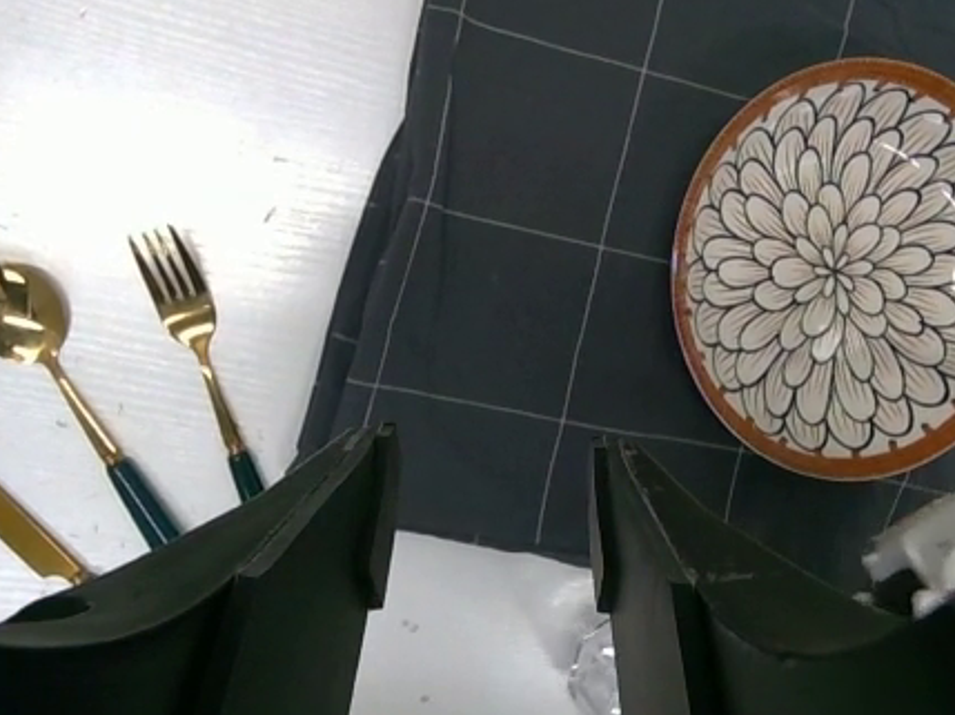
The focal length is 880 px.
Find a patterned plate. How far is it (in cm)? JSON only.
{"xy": [858, 270], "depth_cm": 45.5}
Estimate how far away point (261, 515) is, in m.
0.104
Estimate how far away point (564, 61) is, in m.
0.417
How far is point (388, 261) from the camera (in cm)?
40.0
